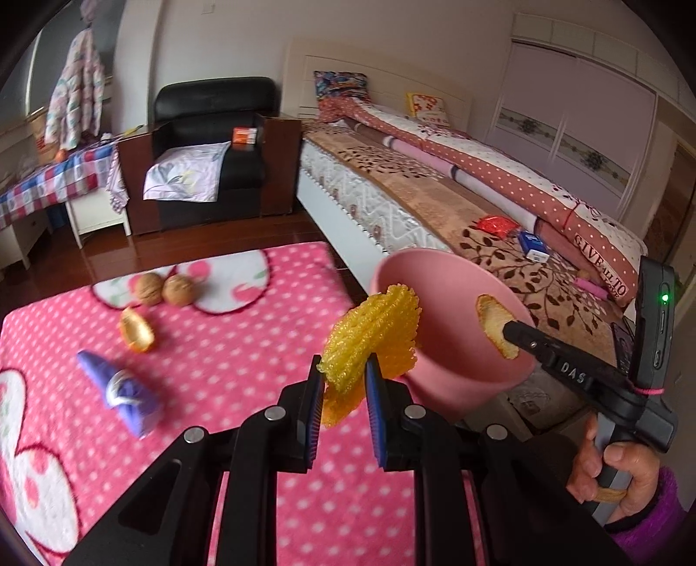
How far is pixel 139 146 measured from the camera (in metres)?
0.79

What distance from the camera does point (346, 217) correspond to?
945 mm

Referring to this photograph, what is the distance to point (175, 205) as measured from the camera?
1057mm

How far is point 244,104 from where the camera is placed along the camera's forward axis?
126.0 cm

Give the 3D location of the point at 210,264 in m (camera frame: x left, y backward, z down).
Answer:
(0.163, -0.292, -0.038)

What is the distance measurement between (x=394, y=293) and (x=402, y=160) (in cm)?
86.9

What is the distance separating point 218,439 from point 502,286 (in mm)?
384

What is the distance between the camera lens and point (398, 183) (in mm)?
679

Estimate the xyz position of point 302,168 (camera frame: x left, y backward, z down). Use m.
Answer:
(0.220, -1.245, -0.647)

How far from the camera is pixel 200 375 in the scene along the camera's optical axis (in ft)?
0.67

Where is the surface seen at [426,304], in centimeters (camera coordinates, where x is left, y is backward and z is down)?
(-12.7, -41.2, 1.5)

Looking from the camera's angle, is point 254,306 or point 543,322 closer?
point 254,306

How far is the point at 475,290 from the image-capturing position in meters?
0.37

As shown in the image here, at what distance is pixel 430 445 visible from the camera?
62 mm

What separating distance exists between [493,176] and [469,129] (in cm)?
225.2

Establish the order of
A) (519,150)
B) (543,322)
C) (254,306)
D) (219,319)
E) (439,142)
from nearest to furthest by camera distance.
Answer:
(219,319)
(254,306)
(543,322)
(439,142)
(519,150)

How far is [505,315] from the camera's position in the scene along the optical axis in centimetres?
21.2

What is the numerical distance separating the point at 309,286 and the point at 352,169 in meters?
0.69

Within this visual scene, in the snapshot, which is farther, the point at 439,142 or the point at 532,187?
the point at 439,142

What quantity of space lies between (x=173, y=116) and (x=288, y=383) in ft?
5.78

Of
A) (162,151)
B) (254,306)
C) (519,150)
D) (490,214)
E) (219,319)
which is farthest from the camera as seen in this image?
(519,150)

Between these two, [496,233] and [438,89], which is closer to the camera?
[496,233]

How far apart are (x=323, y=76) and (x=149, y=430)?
1.94 metres
